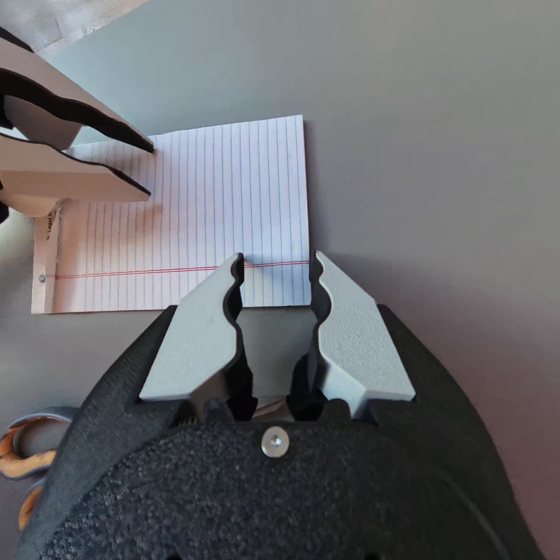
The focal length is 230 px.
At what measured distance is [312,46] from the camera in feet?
0.545

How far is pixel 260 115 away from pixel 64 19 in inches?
98.04

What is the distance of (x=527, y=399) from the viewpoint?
0.423 feet

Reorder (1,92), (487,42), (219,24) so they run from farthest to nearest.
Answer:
(219,24) → (487,42) → (1,92)

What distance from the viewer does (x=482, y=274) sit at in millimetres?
138

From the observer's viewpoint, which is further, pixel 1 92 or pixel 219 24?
pixel 219 24

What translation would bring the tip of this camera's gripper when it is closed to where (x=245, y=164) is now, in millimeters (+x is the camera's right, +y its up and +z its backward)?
(-23, 65, -11)

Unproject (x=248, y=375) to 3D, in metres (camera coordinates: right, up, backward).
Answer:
(-0.020, -0.060, -0.148)

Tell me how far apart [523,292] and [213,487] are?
0.179 m

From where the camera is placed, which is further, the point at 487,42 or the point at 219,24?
the point at 219,24

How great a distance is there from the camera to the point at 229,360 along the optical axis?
7.1cm

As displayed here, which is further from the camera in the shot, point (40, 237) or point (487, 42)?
point (40, 237)

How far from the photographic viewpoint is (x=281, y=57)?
6.63 inches

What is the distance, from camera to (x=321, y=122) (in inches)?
6.29

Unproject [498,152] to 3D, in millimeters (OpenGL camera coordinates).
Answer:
(133, 77, -143)

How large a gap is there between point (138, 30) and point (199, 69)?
67 mm

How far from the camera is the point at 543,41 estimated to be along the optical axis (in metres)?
0.146

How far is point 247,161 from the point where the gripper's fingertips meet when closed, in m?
0.072

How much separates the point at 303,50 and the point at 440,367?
0.704 feet

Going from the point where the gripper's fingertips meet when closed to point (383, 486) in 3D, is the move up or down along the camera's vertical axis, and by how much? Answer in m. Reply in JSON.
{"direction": "down", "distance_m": 0.053}

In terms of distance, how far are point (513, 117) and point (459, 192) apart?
0.057 meters

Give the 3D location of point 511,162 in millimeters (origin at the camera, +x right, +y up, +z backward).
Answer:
(139, 71, -141)

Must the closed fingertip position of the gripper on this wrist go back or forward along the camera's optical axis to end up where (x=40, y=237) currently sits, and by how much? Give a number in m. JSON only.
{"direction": "forward", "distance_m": 0.026}

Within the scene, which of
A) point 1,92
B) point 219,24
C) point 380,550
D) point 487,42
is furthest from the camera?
point 219,24

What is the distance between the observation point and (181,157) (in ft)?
0.558

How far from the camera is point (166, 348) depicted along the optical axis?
0.247 ft

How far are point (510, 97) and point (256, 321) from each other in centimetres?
21.1
